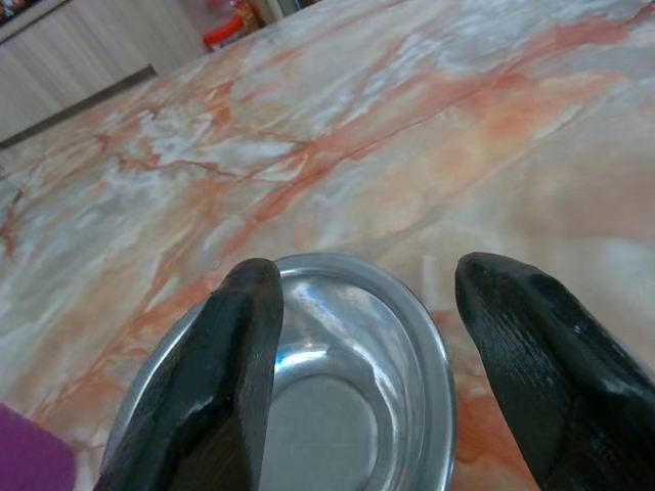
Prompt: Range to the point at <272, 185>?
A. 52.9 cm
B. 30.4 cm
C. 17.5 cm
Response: B.

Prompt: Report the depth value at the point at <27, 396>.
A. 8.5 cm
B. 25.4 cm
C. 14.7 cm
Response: B.

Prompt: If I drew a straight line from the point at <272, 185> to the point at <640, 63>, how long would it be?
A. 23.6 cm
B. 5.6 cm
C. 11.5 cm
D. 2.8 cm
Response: A.

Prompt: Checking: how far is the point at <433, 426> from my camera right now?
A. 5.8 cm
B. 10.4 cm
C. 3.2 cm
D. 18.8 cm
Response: B.

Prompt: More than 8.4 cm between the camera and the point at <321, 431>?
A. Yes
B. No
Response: A.

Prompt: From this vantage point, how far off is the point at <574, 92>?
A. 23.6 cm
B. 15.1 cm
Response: A.

